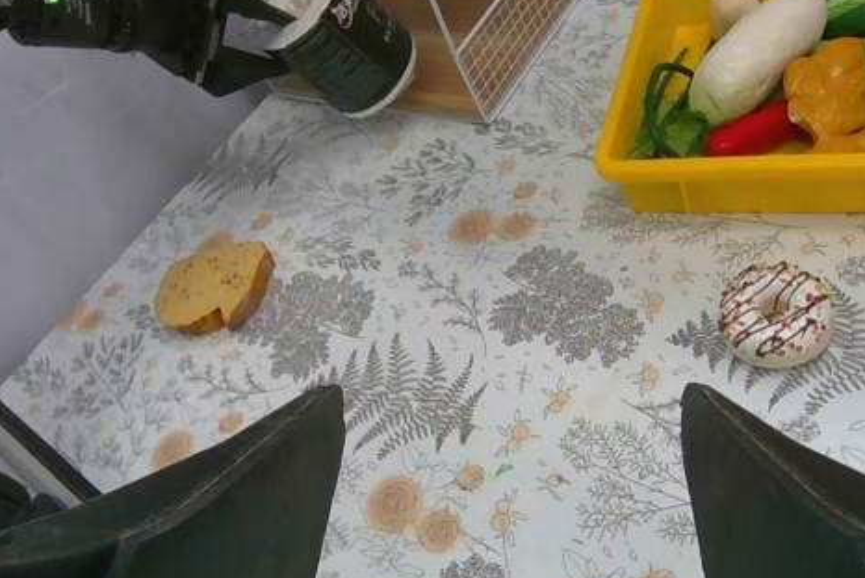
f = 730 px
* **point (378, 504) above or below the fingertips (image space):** below
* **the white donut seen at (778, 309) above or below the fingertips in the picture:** above
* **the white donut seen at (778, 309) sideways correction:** right 16.2 centimeters
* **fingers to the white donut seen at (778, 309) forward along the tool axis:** 20.9 centimeters
